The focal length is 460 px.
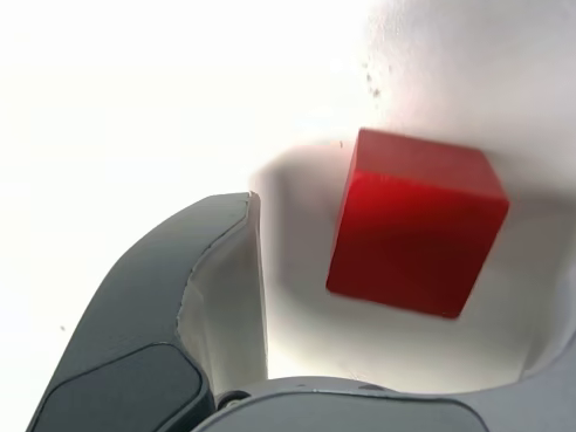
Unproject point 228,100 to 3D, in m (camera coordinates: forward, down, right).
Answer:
(0.156, -0.039, -0.020)

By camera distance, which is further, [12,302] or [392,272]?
[12,302]

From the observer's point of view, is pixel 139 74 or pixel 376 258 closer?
pixel 376 258

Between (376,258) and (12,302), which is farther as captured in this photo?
(12,302)

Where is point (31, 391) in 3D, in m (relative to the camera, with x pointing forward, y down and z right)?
(0.255, 0.105, -0.153)

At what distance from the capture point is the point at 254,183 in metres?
0.169

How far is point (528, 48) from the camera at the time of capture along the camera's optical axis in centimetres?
13.6

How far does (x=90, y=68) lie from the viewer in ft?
0.520

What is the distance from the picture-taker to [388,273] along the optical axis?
0.132 m

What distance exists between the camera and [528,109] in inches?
5.64

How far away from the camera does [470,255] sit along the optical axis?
12.5 centimetres

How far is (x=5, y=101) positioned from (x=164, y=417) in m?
0.160

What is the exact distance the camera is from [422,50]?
0.461 ft

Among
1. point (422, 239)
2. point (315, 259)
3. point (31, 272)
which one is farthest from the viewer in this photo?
point (31, 272)

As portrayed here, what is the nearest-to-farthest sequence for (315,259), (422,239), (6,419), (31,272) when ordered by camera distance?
1. (422,239)
2. (315,259)
3. (31,272)
4. (6,419)

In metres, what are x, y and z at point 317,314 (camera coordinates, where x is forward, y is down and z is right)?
(0.192, 0.041, 0.012)

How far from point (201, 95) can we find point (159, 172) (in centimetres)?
3.5

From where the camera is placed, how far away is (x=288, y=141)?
0.159 meters

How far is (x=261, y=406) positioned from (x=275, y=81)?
0.115 meters

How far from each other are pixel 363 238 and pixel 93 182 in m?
0.114

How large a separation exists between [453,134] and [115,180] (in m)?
0.125

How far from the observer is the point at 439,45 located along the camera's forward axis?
5.48 inches

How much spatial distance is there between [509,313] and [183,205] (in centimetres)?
13.1
